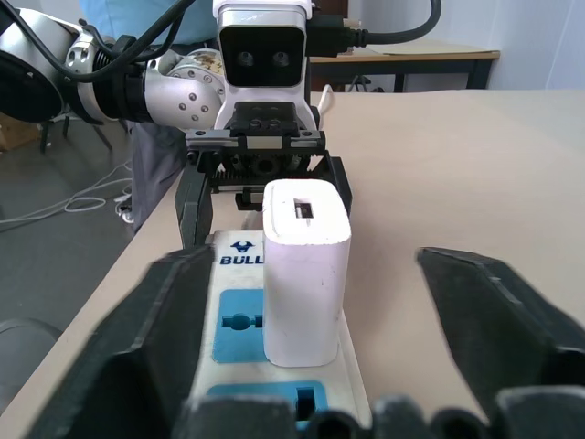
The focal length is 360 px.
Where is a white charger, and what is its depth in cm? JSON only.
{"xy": [307, 230], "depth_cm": 9.8}
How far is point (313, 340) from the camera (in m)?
0.104
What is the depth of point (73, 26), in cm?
27.6
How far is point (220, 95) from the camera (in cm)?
27.8
